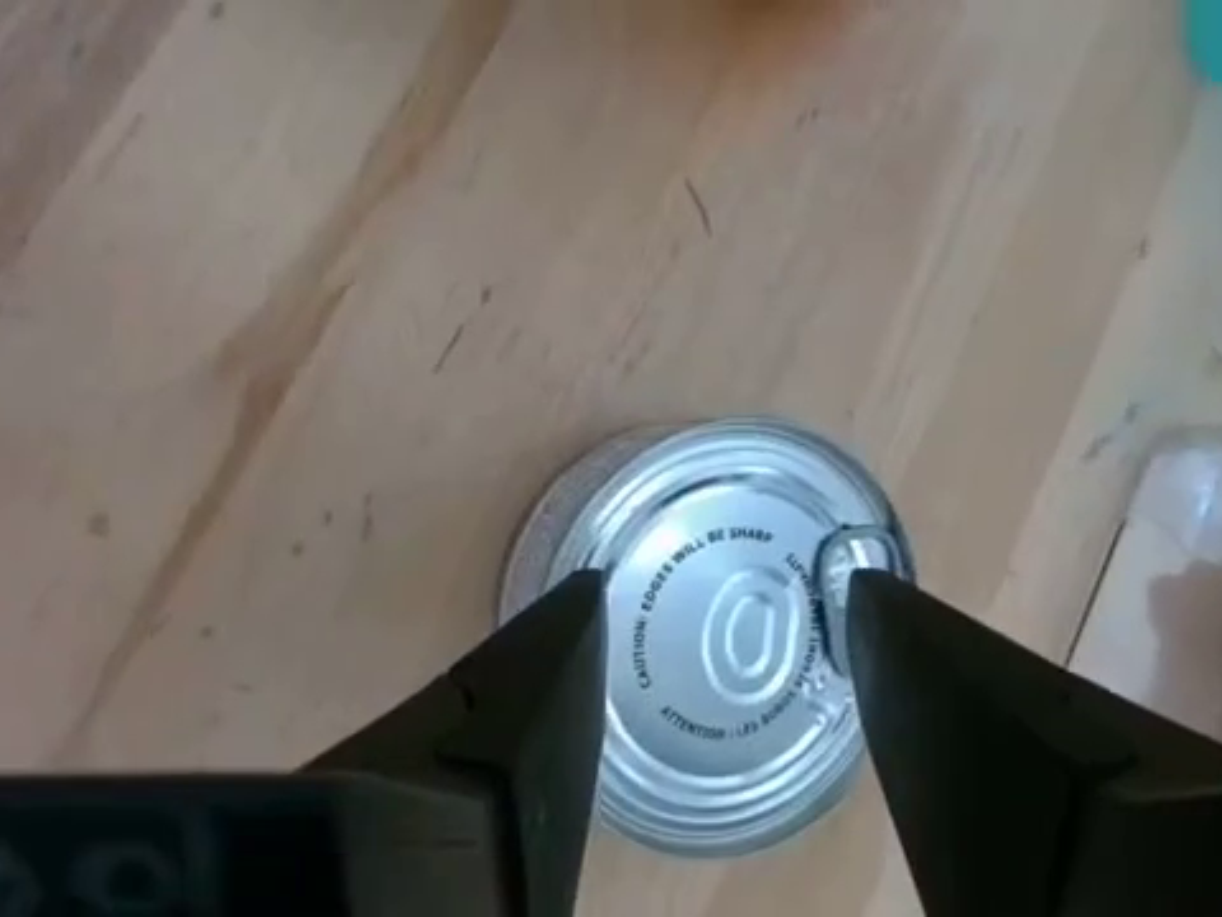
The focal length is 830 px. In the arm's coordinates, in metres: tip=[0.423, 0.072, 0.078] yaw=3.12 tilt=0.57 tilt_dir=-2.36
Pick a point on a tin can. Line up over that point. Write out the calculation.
Tin can: at (729, 518)
Where the gripper would land: (624, 577)
Error right in the picture ≈ 0.020 m
Error up in the picture ≈ 0.009 m
Picture right, in the arm's axes = (cos(yaw), sin(yaw)) = (cos(3.12), sin(3.12)) = (-1.000, 0.022)
Picture up, in the arm's axes = (-sin(yaw), cos(yaw)) = (-0.022, -1.000)
Move = error right · picture right + error up · picture up = 0.020 · (-1.000, 0.022) + 0.009 · (-0.022, -1.000) = (-0.020, -0.009) m
Goal = tip + move = (0.423, 0.072) + (-0.020, -0.009) = (0.403, 0.063) m
Length of the move = √((-0.020)² + (-0.009)²) = 0.022 m
Lined up before the move (within 0.02 m)? 0.022 ≥ 0.02, so no
